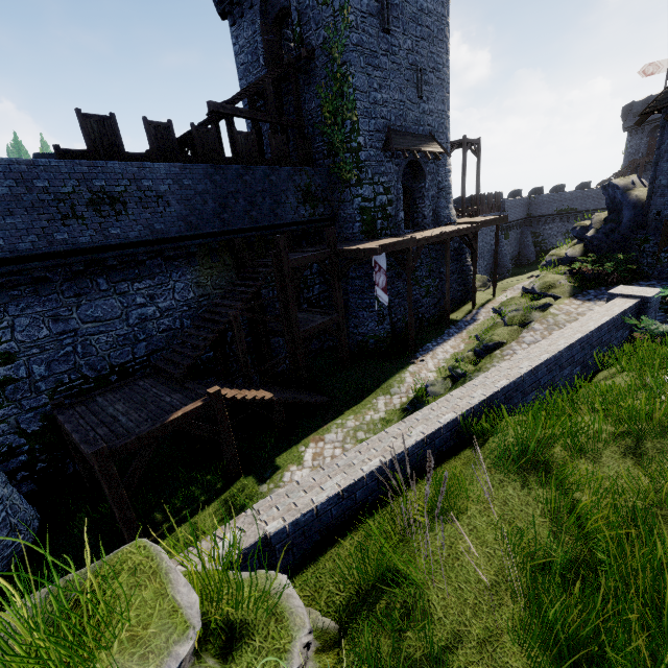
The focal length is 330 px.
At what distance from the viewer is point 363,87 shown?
16.6 metres

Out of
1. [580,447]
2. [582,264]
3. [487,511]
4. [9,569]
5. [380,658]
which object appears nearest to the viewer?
[380,658]

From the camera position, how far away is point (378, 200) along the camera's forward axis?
18.8 m

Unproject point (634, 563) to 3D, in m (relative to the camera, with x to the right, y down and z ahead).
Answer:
(2.47, 1.89, 2.75)

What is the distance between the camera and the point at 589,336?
25.0 feet

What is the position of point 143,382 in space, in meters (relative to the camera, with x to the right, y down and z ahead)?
(-6.37, 1.62, 11.16)

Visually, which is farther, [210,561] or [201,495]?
[201,495]

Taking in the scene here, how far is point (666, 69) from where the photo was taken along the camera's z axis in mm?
41219

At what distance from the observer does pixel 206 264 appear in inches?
570

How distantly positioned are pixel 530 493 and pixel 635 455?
1546mm

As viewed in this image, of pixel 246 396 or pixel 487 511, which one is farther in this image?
pixel 246 396

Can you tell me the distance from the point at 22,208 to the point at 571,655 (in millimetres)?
14009

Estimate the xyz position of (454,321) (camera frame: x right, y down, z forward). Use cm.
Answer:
(791, -79, 2192)

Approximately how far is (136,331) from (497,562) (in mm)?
13427

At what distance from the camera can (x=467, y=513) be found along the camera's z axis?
350 centimetres

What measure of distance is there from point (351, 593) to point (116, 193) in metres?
13.1

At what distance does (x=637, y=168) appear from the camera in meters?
46.0

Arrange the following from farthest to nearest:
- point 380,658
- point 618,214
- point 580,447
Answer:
1. point 618,214
2. point 580,447
3. point 380,658

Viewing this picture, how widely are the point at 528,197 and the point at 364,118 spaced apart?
36.5 m

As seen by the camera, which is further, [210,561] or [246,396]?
[246,396]

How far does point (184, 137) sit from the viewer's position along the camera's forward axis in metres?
14.3

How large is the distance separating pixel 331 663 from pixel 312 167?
2030 centimetres

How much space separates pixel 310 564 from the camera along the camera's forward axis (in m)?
3.73
